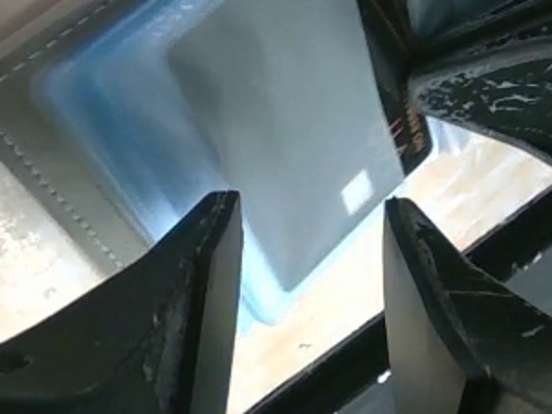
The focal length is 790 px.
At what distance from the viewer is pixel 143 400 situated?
0.224 feet

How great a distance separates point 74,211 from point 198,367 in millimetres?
66

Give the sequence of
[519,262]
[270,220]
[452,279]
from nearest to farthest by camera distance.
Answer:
[452,279]
[270,220]
[519,262]

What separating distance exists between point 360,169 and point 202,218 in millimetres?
56

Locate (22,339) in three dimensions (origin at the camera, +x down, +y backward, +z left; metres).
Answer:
(0.013, -0.083, 0.026)

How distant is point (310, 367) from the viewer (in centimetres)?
25.9

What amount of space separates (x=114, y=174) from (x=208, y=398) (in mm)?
54

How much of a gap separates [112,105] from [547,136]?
92 millimetres

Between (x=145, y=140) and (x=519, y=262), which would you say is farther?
(x=519, y=262)

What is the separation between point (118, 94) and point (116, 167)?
0.050ft

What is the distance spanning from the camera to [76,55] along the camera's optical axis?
0.132 metres

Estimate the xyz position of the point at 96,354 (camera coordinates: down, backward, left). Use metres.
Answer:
(0.014, -0.078, 0.017)

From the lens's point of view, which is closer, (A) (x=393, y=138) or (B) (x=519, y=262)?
(A) (x=393, y=138)

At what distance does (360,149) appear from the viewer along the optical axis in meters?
0.170

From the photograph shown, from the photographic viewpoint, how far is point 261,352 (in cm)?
23.0

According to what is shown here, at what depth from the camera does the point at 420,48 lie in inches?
6.51

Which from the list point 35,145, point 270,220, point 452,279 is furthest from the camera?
point 270,220

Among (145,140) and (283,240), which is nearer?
(145,140)

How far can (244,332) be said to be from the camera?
218mm

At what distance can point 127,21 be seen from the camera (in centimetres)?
13.2

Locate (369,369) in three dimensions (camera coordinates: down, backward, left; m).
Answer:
(0.056, -0.286, -0.033)

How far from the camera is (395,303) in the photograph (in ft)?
0.399

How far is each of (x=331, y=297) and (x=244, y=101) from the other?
10.1cm
